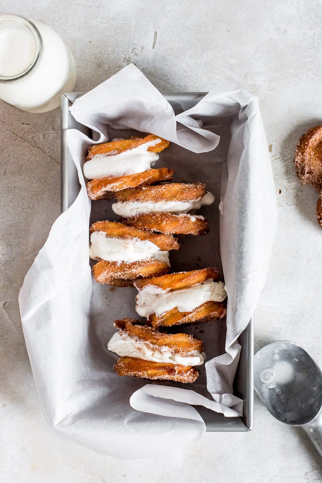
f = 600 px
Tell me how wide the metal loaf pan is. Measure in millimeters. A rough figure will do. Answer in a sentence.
I'd estimate 156 millimeters.
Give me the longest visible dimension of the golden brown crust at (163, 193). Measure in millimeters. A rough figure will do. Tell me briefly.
About 65 millimeters, I think.
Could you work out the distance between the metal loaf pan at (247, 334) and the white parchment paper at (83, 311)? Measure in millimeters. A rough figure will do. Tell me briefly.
approx 127 millimeters
